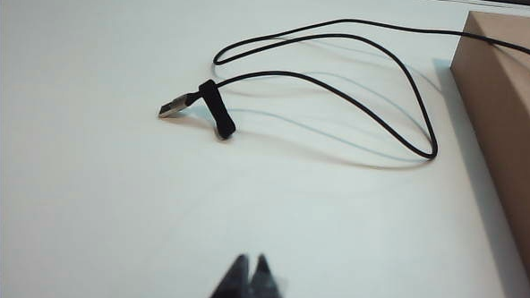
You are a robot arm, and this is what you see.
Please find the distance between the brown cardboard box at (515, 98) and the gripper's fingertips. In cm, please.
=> 26 centimeters.
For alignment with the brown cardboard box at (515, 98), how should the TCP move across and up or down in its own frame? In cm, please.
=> Right by 17 centimeters, then down by 6 centimeters.
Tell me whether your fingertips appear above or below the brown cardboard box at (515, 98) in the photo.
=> Below.
